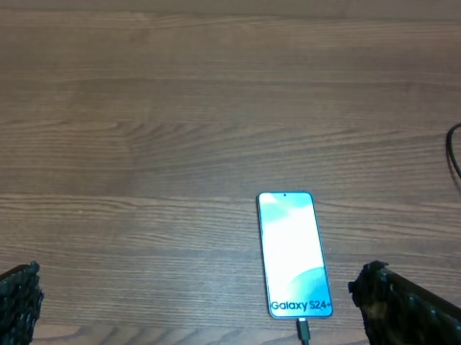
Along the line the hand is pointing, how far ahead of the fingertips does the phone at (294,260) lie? About 9.1 inches.
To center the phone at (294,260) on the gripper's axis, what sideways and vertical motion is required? Right by 5.2 inches and down by 7.8 inches.
